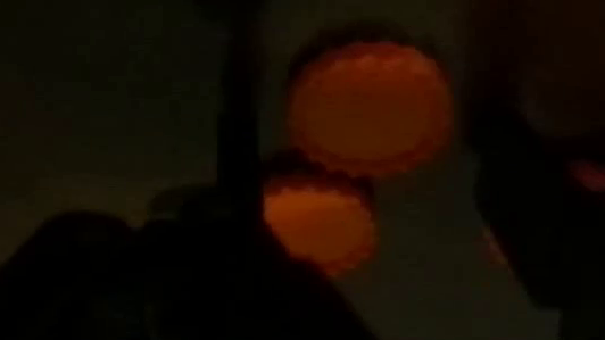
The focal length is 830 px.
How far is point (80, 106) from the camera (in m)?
0.170
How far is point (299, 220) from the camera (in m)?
0.170
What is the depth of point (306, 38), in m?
0.154
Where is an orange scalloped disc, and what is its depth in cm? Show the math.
Pixel: (371, 109)
Edge pixels: (288, 109), (452, 109)
Apparent size = 452 - 288 = 164 px
Physical size: about 3.0 cm
Depth = focal length * physical size / apparent size = 830 * 3.0 / 164 = 15.2 cm
